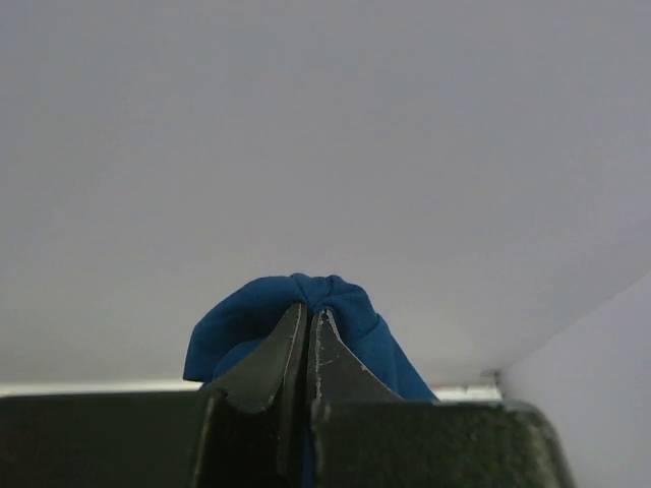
Depth to the spot at (47, 311), please.
409 millimetres

quick check: the spot at (531, 364) or the spot at (523, 169) closer to cam?
The spot at (523, 169)

Looking at this photo, is the spot at (255, 250) or the spot at (540, 306) farther from where the picture was taken?
The spot at (540, 306)

